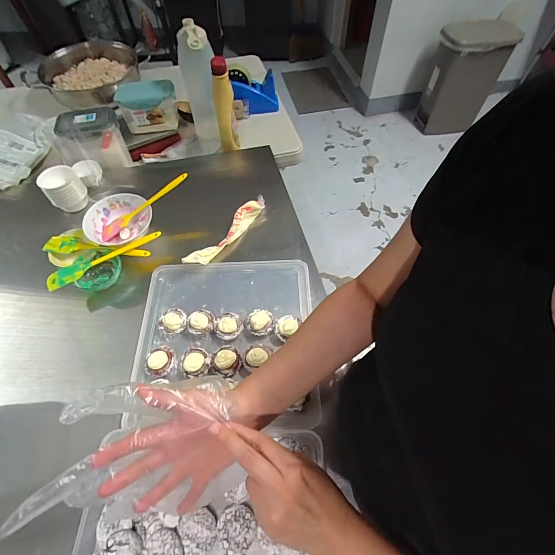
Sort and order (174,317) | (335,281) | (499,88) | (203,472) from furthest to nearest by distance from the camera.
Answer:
(499,88)
(335,281)
(174,317)
(203,472)

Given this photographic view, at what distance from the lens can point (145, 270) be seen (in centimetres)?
65.7

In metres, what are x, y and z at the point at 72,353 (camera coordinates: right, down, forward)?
(-0.349, 0.129, 0.539)

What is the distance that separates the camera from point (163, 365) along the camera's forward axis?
504 millimetres

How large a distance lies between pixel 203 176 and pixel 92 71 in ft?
2.02

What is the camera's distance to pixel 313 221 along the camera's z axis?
1.69 m

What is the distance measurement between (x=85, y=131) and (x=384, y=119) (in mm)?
1885

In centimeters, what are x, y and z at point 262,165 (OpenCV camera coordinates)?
(-4.3, -31.2, 88.3)

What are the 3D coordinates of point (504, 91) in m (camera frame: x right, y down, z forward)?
(1.462, -1.200, 2.043)

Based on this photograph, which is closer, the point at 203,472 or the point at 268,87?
the point at 203,472

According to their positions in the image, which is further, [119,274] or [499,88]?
[499,88]

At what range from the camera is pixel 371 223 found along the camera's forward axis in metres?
1.67

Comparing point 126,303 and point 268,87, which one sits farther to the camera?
point 268,87

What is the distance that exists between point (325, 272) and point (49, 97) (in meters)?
1.20

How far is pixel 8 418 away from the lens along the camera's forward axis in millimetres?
528

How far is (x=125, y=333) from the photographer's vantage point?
1.898ft

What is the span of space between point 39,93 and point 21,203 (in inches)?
19.13

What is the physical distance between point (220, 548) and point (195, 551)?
3.0 cm

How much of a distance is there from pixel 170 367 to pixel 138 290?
0.19 meters

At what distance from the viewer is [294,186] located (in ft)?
5.90

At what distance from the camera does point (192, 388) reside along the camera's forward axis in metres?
0.30

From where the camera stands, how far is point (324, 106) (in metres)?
2.14

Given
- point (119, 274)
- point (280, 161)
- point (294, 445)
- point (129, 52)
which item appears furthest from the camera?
point (129, 52)
